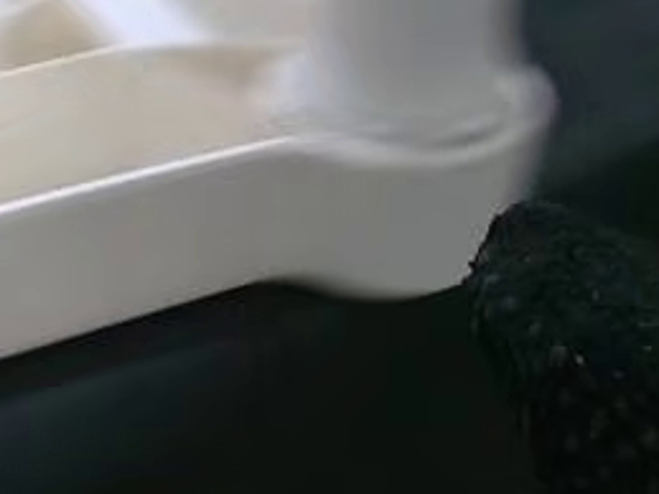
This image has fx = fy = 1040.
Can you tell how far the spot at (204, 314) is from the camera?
The camera is 0.213 m from the spot at (204, 314).
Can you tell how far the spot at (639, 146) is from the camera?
The camera is 0.275 m from the spot at (639, 146).
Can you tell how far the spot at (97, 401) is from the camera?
The camera is 0.196 m from the spot at (97, 401).
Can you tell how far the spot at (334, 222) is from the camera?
The camera is 0.209 m from the spot at (334, 222).
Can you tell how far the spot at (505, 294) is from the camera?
The camera is 0.096 m from the spot at (505, 294).
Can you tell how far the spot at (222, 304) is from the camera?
The camera is 0.215 m from the spot at (222, 304).
